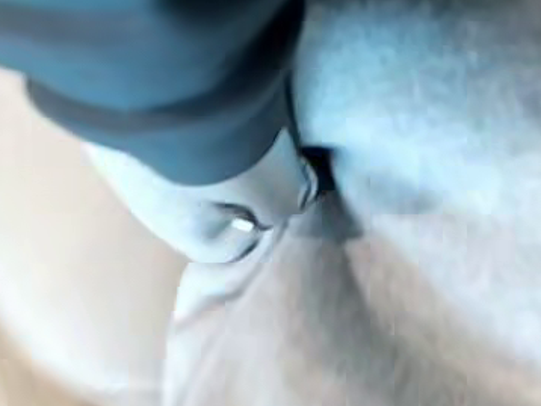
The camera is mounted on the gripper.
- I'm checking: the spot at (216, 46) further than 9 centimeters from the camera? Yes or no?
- no
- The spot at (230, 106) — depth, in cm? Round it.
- 8 centimeters.
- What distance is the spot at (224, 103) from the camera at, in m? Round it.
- The camera is 0.08 meters from the spot at (224, 103).
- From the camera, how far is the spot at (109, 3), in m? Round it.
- I'd estimate 0.06 meters.
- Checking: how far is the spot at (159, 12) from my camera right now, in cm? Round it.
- 6 centimeters from the camera.
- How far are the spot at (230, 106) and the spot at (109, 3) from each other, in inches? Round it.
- approx 1 inch
